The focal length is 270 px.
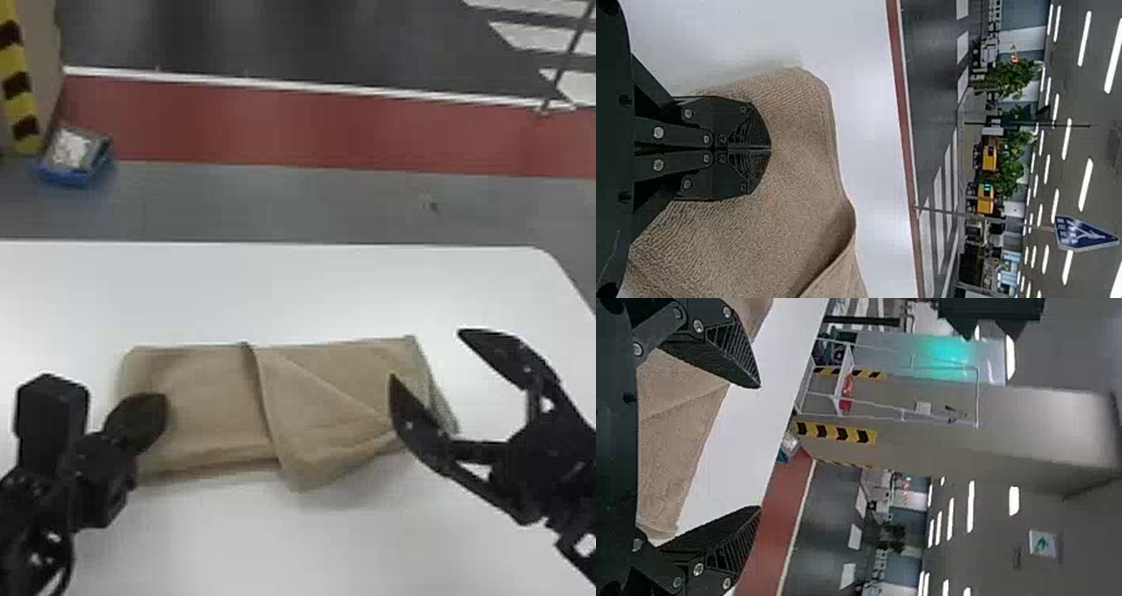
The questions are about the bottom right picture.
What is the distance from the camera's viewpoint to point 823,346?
9.137 feet

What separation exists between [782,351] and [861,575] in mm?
10589

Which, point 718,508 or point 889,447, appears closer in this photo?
point 718,508

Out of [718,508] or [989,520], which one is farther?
[989,520]

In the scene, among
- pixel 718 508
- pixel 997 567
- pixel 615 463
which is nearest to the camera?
pixel 615 463

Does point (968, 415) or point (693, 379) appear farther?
point (968, 415)

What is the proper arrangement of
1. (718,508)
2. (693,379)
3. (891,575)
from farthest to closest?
(891,575)
(718,508)
(693,379)

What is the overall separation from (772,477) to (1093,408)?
2.759 meters

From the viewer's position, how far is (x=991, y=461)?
2.274 m

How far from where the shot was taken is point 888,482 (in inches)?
355.05

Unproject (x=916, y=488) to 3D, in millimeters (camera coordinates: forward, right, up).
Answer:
(13891, 2765, -2203)

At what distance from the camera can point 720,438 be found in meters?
0.425

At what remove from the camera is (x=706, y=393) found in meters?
0.346

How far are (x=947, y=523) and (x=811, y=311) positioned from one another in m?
9.127

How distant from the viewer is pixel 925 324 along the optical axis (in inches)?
315.39

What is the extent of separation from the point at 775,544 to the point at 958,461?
1.918 metres

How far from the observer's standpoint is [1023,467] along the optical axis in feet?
7.392

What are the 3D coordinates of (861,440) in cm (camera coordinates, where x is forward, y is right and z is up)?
(236.4, -1.9, 5.0)

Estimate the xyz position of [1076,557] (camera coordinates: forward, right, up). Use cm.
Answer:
(242.4, 194.1, -100.9)

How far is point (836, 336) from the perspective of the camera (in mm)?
2839

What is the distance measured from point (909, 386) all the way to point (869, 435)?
59.5 centimetres

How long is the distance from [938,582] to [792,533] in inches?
302.91

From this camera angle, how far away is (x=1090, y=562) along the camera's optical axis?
225.2cm
